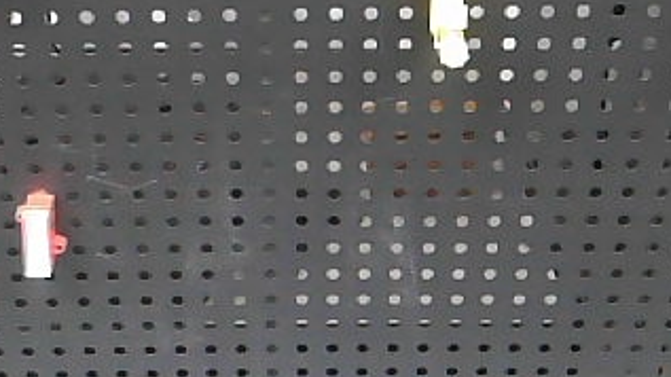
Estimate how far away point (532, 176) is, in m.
0.499
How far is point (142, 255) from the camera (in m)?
0.517
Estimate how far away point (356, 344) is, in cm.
54.4
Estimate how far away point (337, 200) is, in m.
0.506
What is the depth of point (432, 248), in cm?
51.7
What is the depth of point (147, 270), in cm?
52.1
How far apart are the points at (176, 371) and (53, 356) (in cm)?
6.5
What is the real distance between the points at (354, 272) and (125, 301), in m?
0.118
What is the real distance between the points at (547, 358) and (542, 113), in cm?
14.7
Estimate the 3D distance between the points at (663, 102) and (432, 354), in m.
0.178
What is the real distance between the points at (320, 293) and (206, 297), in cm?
5.8
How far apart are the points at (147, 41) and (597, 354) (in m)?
0.288
